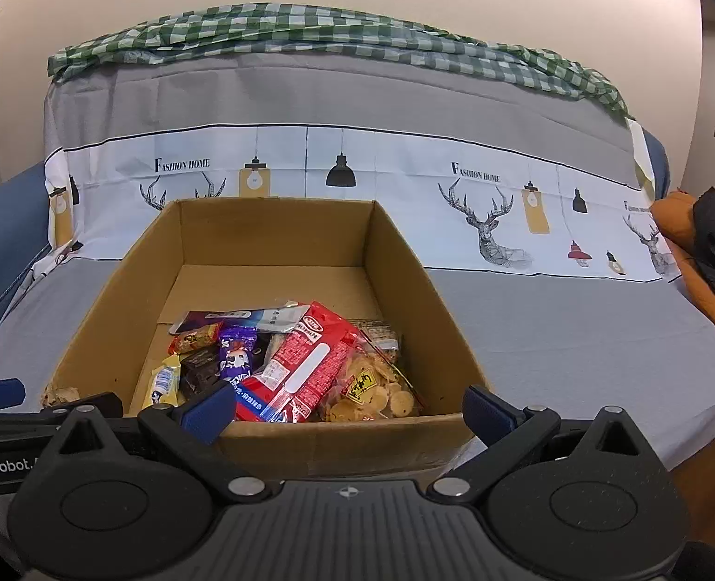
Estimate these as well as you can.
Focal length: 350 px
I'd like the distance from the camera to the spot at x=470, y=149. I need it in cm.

Looking through the camera, the spot at x=470, y=149 is about 69 cm away.

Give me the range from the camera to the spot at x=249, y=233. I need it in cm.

The z-distance from the camera to the spot at x=249, y=233 is 45 cm.

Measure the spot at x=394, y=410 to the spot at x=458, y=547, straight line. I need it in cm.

The 3D distance between the spot at x=394, y=410 and the spot at x=458, y=547 comes to 23 cm.

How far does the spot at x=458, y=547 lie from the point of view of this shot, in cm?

In this image, the depth of the spot at x=458, y=547 is roughly 4 cm.

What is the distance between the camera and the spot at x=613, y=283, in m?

The distance between the lens and the spot at x=613, y=283 is 0.65 m.

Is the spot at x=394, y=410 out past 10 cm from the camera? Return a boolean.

true

